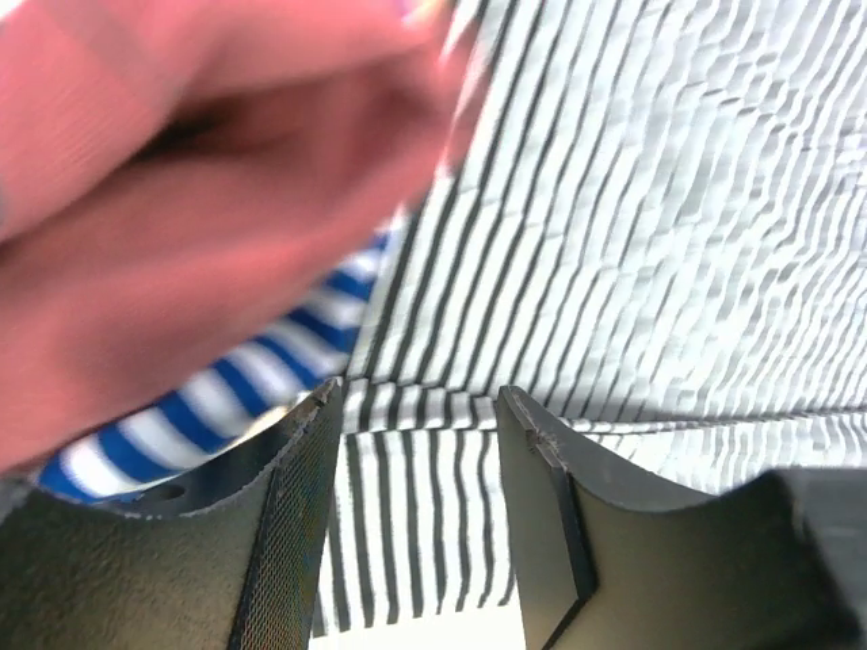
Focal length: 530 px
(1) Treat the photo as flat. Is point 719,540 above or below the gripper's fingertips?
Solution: below
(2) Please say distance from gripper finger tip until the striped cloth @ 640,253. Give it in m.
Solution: 0.123 meters
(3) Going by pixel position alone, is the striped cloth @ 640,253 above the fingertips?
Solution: yes
